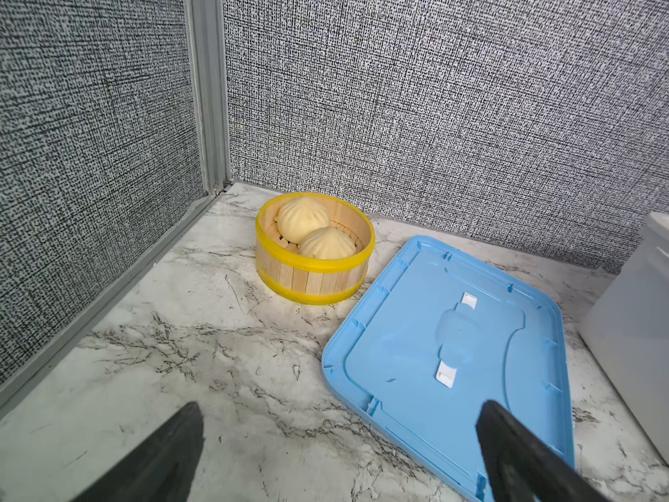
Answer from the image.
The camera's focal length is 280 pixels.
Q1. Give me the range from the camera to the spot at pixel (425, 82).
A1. about 19 inches

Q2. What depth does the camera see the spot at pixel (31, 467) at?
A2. about 8 inches

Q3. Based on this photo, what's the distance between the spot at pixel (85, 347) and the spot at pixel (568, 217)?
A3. about 31 inches

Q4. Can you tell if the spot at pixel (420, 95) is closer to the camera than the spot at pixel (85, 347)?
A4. no

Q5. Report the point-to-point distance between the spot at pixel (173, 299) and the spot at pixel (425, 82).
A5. about 19 inches

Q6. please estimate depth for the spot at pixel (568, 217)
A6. about 22 inches

